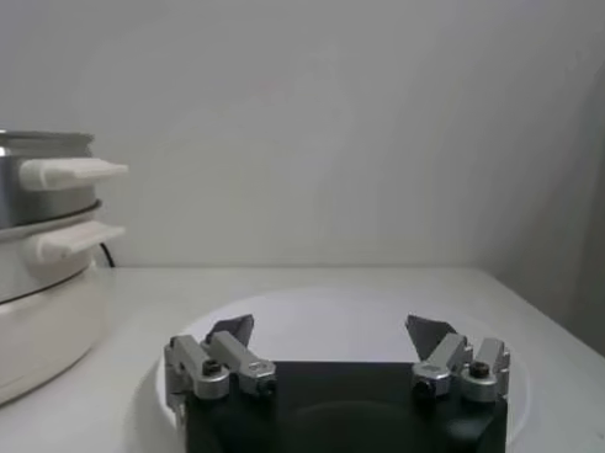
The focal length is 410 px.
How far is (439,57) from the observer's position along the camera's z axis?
0.629m

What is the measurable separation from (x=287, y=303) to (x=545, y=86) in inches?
20.85

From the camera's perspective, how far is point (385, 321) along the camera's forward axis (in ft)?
1.523

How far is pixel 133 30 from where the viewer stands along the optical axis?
641 mm

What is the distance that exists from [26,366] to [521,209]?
0.699 m

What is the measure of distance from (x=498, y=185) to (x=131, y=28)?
25.12 inches

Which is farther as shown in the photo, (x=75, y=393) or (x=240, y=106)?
(x=240, y=106)

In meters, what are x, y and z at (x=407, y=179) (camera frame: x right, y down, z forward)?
(0.173, -0.078, 0.670)

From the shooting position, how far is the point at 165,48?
2.114 feet

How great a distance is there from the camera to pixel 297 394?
0.144 metres

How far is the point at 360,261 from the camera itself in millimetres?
702

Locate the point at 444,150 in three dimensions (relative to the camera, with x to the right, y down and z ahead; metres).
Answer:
(0.231, -0.123, 0.659)

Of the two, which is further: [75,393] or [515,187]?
[515,187]

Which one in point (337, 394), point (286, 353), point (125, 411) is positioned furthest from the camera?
point (286, 353)

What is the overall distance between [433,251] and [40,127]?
688 mm

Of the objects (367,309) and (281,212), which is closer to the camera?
(367,309)

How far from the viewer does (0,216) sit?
30.4 centimetres

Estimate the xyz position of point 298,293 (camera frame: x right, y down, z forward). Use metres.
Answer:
(-0.004, 0.081, 0.495)

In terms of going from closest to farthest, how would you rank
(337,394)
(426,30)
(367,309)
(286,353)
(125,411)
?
(337,394) < (125,411) < (286,353) < (367,309) < (426,30)

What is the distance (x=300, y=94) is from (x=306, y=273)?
0.944 ft

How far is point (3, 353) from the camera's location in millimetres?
316

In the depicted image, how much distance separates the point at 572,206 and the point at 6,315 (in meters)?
0.776

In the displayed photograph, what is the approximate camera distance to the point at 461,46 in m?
0.624
